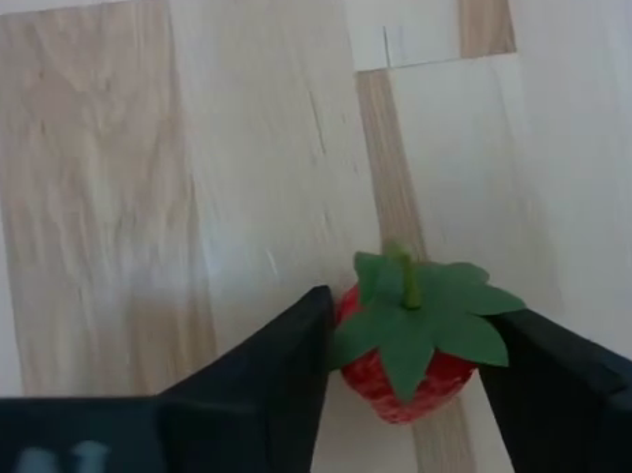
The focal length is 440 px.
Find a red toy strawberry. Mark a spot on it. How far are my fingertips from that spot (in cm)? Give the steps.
Where the fingertips would meet: at (397, 310), depth ≈ 11.0 cm
Red toy strawberry: at (414, 341), depth ≈ 8.3 cm
Ahead = object depth - fingertip depth = 8.3 - 11.0 = -2.7 cm
Right of the fingertips ≈ 0.1 cm
Down from the fingertips ≈ 0.1 cm
Total distance = sqrt(ahead^2 + right^2 + down^2) = sqrt((-2.7)^2 + 0.1^2 + 0.1^2) = 2.7 cm
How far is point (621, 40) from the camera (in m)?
0.105
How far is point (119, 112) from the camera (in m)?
0.098
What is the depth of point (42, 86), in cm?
9.7
